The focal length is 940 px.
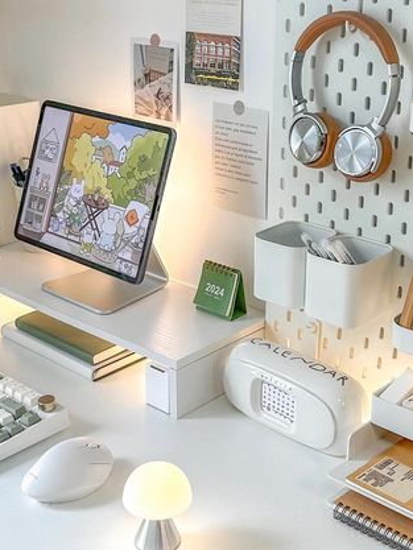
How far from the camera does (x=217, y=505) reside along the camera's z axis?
1204 mm

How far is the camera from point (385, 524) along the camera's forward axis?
1.15 m

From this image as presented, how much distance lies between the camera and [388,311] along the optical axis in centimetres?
136

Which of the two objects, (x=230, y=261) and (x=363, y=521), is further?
(x=230, y=261)

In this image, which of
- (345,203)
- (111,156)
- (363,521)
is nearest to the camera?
(363,521)

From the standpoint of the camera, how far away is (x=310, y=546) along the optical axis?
1.13m

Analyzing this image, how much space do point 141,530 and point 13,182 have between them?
0.88 metres

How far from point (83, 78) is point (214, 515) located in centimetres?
91

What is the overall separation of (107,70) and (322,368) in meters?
0.71

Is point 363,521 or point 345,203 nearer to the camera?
point 363,521

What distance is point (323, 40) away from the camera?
4.32 feet

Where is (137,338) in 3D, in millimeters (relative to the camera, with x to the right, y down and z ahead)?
(-105, 96, 1446)

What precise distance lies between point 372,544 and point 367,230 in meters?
0.44

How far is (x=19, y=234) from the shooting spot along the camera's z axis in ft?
5.77

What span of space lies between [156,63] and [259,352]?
1.79 ft

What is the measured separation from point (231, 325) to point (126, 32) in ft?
1.83

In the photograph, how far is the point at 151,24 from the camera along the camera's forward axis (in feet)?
5.21

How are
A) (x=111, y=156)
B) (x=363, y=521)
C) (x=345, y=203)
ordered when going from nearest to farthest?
(x=363, y=521) → (x=345, y=203) → (x=111, y=156)

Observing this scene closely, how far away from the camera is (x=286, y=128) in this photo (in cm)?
141

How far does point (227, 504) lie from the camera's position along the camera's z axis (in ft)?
3.96

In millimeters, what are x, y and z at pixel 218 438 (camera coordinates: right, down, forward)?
(17, 233, 1358)

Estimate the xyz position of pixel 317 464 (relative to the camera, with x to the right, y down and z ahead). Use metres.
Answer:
(0.15, 0.26, 1.30)
